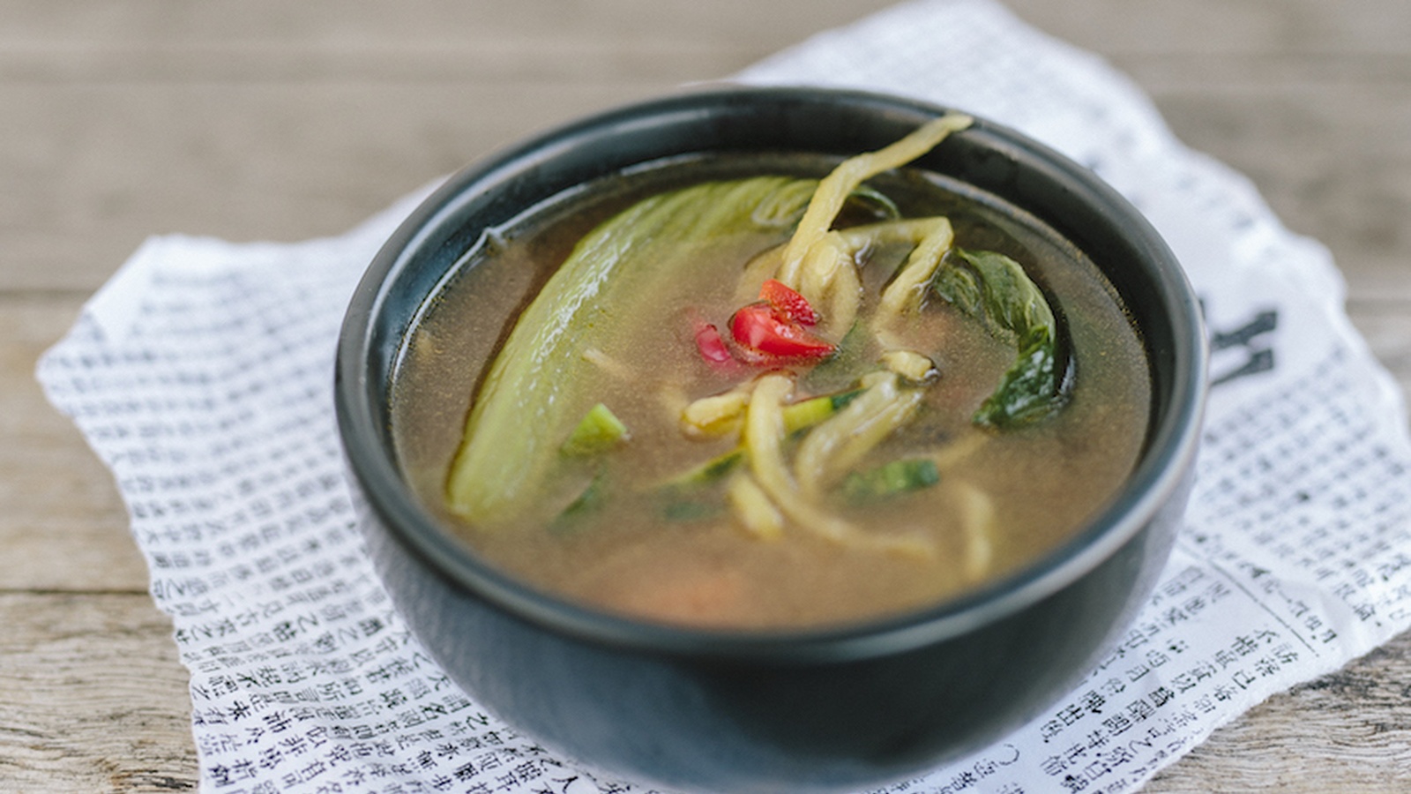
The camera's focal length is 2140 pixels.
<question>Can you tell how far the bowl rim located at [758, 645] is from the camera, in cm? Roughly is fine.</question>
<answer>31cm</answer>
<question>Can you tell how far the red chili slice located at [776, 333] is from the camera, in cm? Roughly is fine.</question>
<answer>39cm</answer>
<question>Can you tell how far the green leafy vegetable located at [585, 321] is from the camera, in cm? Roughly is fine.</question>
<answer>40cm</answer>
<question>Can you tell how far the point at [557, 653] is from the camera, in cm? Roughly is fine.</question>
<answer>32cm</answer>
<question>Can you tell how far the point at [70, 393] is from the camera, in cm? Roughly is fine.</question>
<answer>46cm</answer>
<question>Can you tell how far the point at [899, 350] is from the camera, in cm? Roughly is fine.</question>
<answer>39cm</answer>
